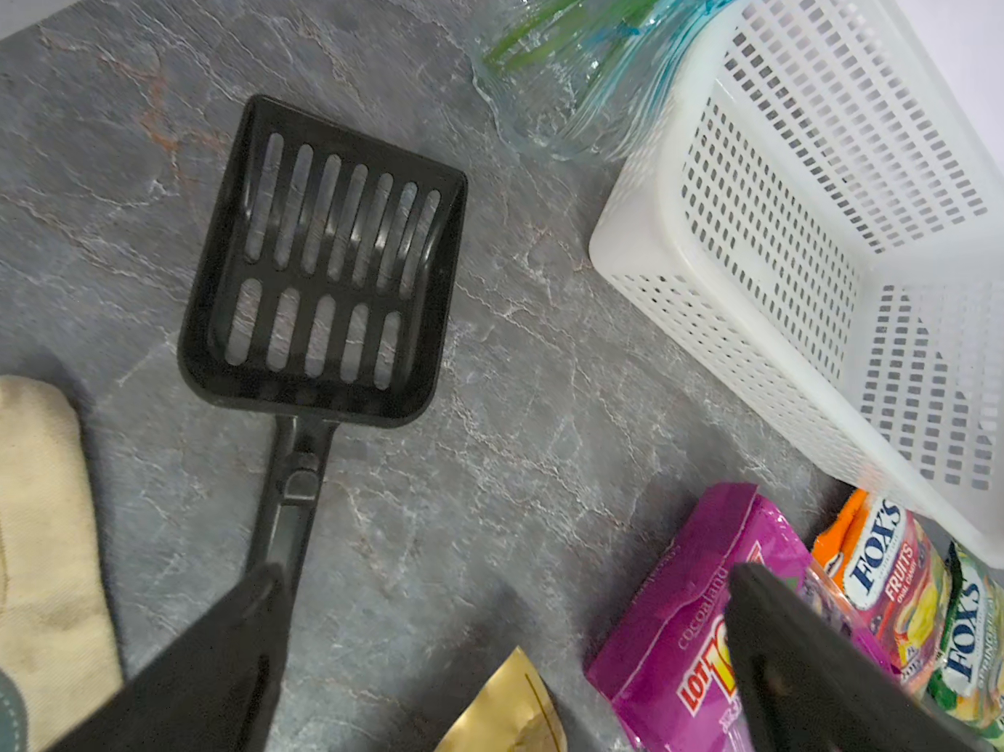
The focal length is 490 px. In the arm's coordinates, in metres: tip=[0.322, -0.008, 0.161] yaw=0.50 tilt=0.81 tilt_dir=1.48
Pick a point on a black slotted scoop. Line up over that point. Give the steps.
Black slotted scoop: pixel (319, 276)
Where the gripper would land: (335, 485)
Gap right in the image ≈ -0.013 m
Gap up in the image ≈ 0.088 m
Image right, in the arm's axes = (cos(yaw), sin(yaw)) = (cos(0.50), sin(0.50)) = (0.878, 0.479)
Image up, in the arm's axes = (-sin(yaw), cos(yaw)) = (-0.479, 0.878)
Move = gap right × image right + gap up × image up = -0.013 × (0.878, 0.479) + 0.088 × (-0.479, 0.878) = (-0.054, 0.071) m
Target = tip + move = (0.322, -0.008) + (-0.054, 0.071) = (0.268, 0.063) m
Distance to move = √((-0.054)² + 0.071²) = 0.089 m
Lined up before moving (within 0.02 m)? 0.089 ≥ 0.02, so no
